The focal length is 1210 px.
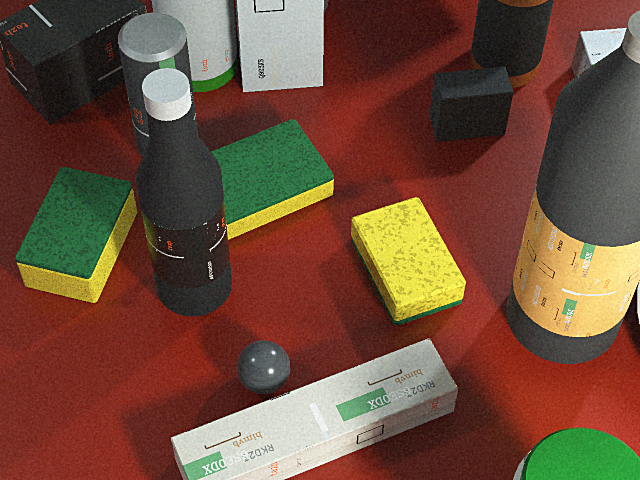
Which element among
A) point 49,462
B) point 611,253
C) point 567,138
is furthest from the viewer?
point 49,462

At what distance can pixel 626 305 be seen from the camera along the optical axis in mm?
881

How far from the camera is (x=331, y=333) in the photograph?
935mm

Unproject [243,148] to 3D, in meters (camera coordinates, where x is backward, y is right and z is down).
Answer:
(-1.006, -0.064, -0.076)

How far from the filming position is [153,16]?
0.944 meters

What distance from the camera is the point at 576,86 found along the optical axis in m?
0.746

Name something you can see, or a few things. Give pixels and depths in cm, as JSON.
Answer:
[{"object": "box", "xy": [65, 51], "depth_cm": 100.8}, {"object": "sponge", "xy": [271, 176], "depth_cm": 98.9}]

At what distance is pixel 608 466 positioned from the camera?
713 mm

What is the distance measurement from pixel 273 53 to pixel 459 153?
18.2 centimetres

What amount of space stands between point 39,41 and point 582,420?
1.756 feet

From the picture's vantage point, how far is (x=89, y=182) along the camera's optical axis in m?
0.967

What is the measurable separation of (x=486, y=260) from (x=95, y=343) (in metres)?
0.316

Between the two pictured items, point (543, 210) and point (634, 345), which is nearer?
point (543, 210)

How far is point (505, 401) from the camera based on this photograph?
0.901m

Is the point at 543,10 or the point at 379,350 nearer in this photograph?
the point at 379,350

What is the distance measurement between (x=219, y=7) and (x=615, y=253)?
1.323 ft

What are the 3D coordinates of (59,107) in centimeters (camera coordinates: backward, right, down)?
(-104.9, -22.6, -11.5)

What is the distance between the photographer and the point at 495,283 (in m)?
0.962
